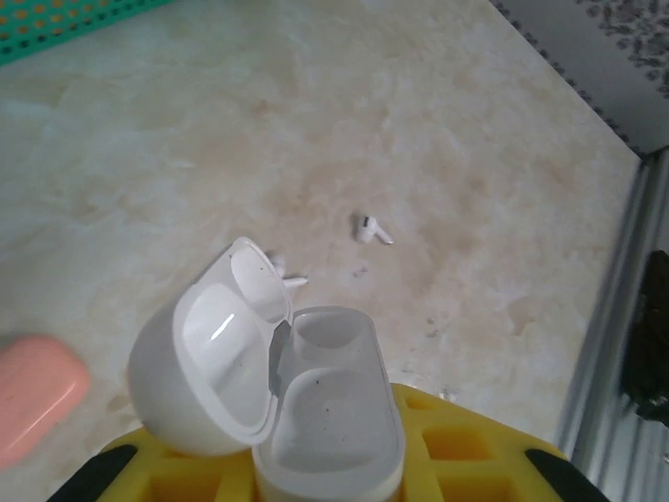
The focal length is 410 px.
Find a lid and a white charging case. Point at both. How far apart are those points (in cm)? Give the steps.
Lid: at (203, 379), depth ~ 5.3 cm
White charging case: at (233, 373), depth ~ 6.2 cm
Gap in the image plane ~ 0.3 cm
Depth gap = 6.2 - 5.3 = 0.9 cm
Straight-line distance = sqrt(gap in the image plane**2 + depth gap**2) = sqrt(0.3**2 + 0.9**2) = 0.9 cm
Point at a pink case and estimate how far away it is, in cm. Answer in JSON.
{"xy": [45, 381], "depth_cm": 19.7}
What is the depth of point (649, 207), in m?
0.522
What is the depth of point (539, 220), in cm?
42.0
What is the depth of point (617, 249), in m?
0.460
